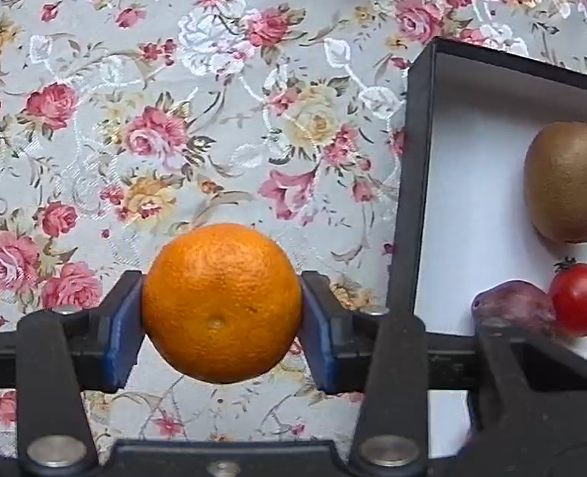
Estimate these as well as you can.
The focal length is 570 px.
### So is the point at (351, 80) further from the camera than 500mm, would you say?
no

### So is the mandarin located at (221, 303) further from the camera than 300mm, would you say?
no

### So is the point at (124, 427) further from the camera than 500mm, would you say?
no

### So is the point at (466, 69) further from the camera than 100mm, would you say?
yes

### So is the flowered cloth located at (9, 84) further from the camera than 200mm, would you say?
yes

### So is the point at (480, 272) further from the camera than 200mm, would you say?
yes

